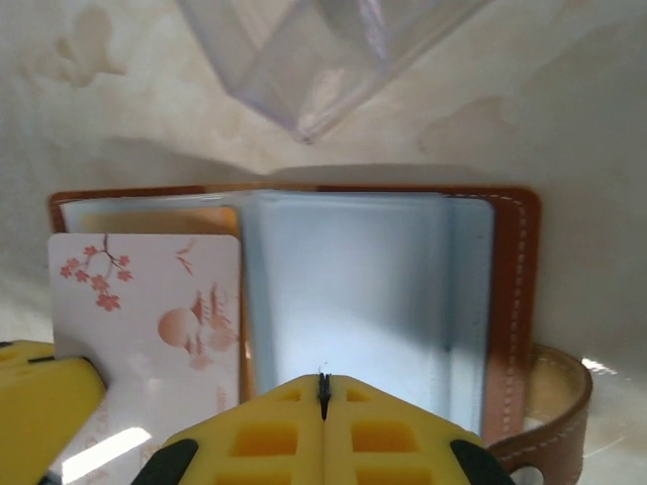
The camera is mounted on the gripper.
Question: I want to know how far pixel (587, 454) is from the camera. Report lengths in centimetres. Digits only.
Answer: 10.2

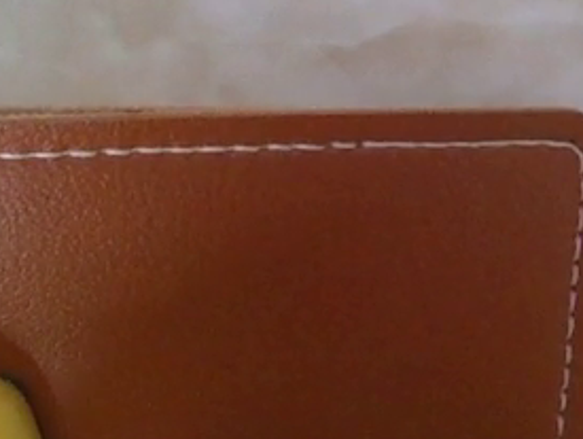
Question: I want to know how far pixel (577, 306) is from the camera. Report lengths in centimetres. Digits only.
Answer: 8.6

